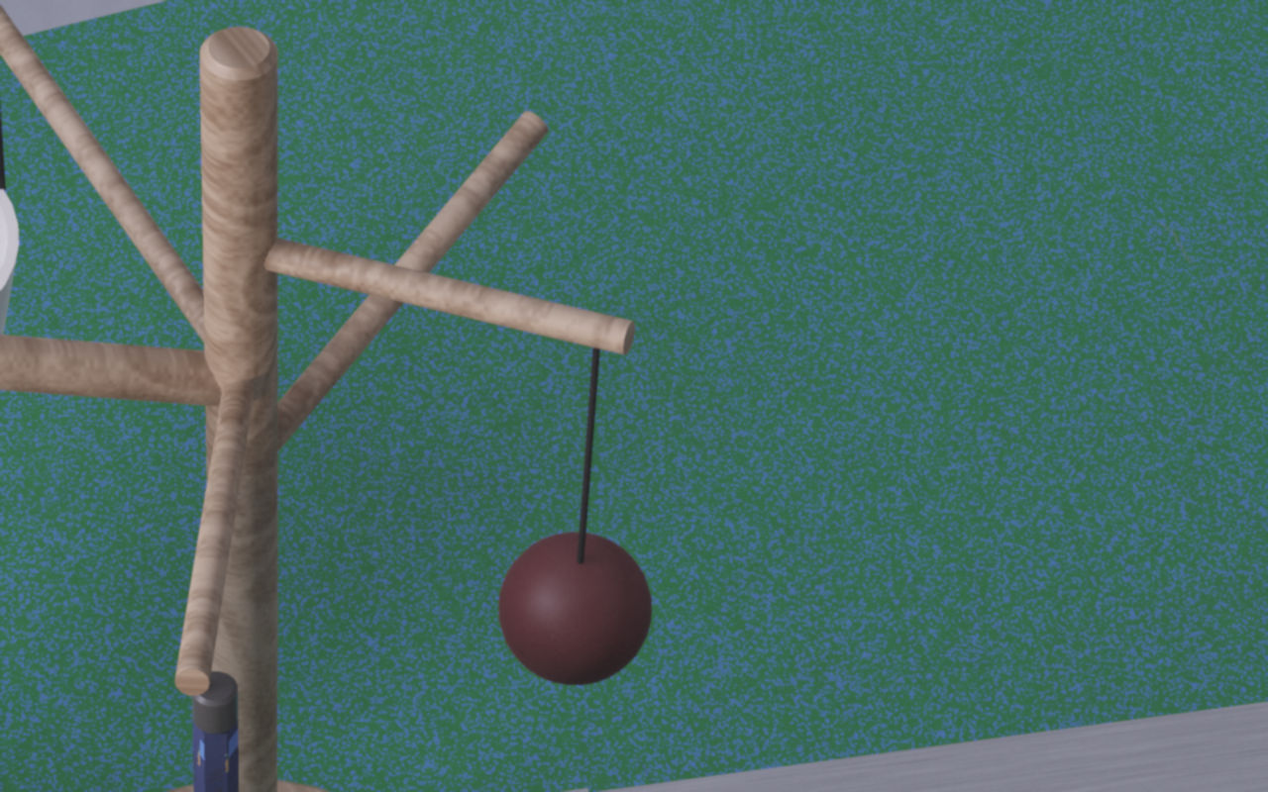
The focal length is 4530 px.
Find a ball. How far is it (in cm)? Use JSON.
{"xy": [575, 609], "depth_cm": 115.4}
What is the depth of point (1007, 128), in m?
1.611
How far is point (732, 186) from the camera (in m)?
1.582
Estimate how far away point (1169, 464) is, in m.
1.505
